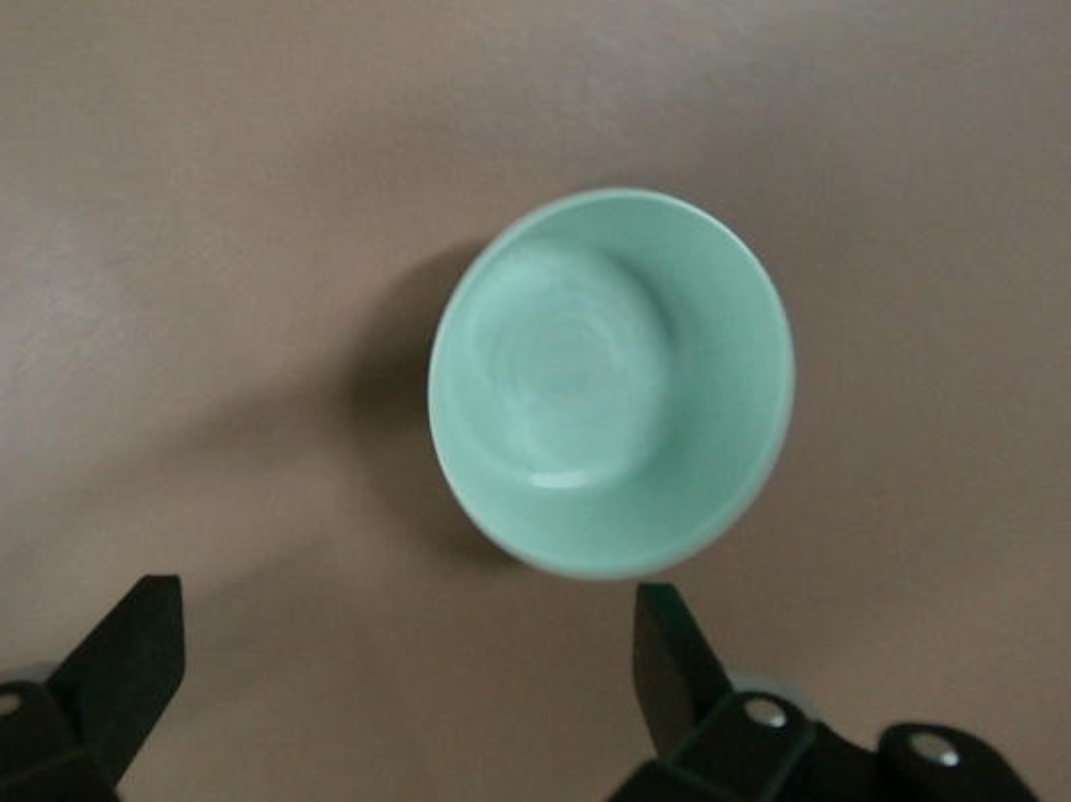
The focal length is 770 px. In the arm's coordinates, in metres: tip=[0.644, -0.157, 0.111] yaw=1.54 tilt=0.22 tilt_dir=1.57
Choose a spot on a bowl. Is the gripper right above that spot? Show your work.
Bowl: at (608, 381)
Where the gripper would land: (364, 491)
Error right in the picture: about 0.091 m
Error up in the picture: about 0.035 m
Picture right, in the arm's axes = (cos(yaw), sin(yaw)) = (cos(1.54), sin(1.54)) = (0.031, 1.000)
Picture up, in the arm's axes = (-sin(yaw), cos(yaw)) = (-1.000, 0.031)
Move = error right * picture right + error up * picture up = 0.091 * (0.031, 1.000) + 0.035 * (-1.000, 0.031) = (-0.032, 0.092) m
Target = tip + move = (0.644, -0.157) + (-0.032, 0.092) = (0.612, -0.065) m
Distance to move = sqrt((-0.032)^2 + 0.092^2) = 0.097 m
Lined up (within 0.02 m)? 0.097 >= 0.02, so no
